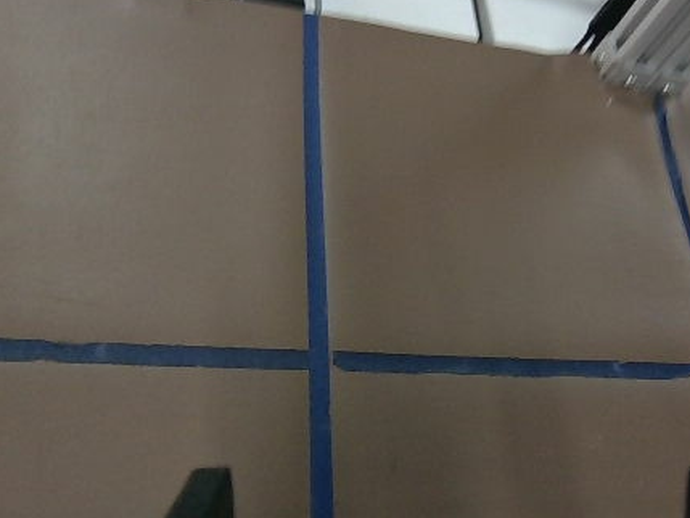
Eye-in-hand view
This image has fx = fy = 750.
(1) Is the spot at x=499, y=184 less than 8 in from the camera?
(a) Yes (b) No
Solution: b
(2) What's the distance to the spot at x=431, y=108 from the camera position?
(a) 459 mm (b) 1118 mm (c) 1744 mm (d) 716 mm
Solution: a
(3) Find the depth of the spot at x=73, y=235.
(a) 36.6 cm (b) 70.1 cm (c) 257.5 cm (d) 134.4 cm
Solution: a
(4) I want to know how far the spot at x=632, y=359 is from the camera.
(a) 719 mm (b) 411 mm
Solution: b
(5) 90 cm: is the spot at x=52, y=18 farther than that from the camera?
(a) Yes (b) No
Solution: b
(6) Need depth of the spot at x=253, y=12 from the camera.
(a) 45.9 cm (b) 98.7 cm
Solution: a
